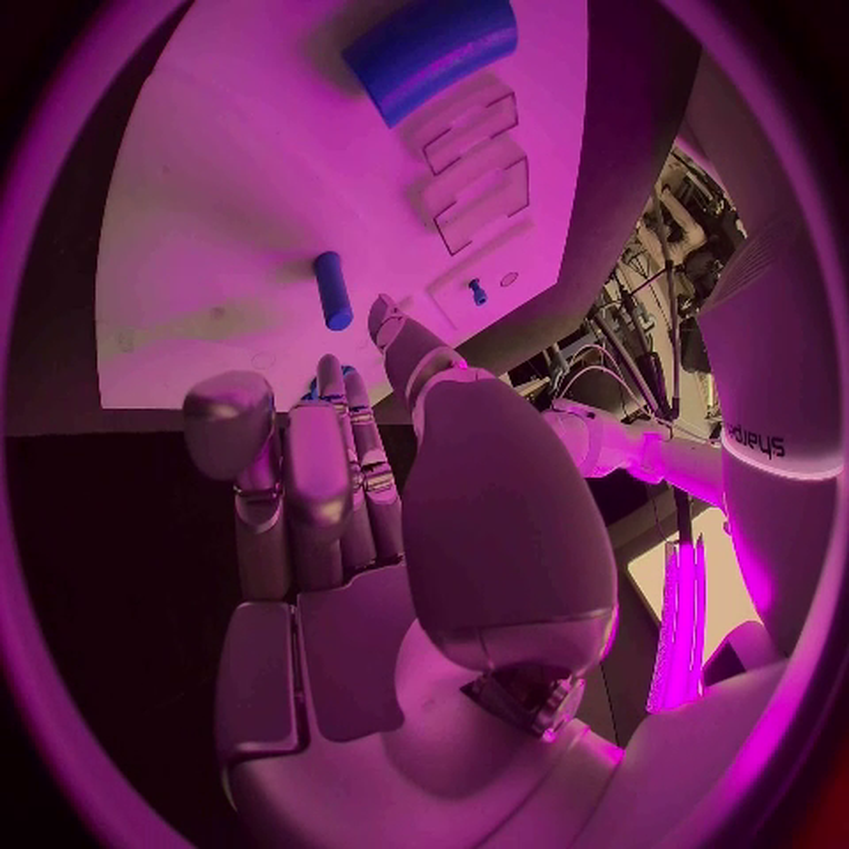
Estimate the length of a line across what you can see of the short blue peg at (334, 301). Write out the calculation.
Actual span ≈ 4.2 cm
Endpoints: (325, 254), (341, 330)
Apparent span = √((341 − 325)² + (330 − 254)²) = 78 px
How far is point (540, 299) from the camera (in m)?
0.34
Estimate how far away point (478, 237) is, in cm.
17.1
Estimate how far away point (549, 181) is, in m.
0.13
